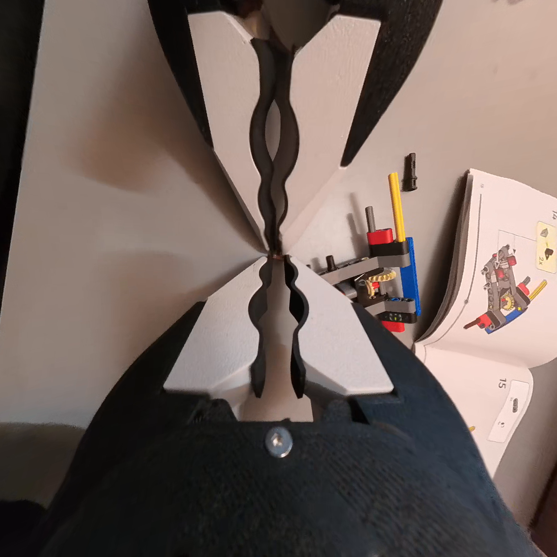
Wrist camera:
Depth-wise, pixel <143, 442> or the yellow axle at <396, 208>: which comes first?
pixel <143, 442>
Depth-wise, pixel <292, 230> or the model at <497, 286>: which comes first?
pixel <292, 230>
Depth-wise, the loose black pin at <410, 171> or pixel <252, 187>: which comes first?
pixel <252, 187>
Depth-wise, pixel <490, 106> or pixel <45, 116>: which comes first?
pixel <45, 116>
How much distance lies between the model at <497, 286> and the yellow axle at <396, 208>, point to point (mm)?
93 mm
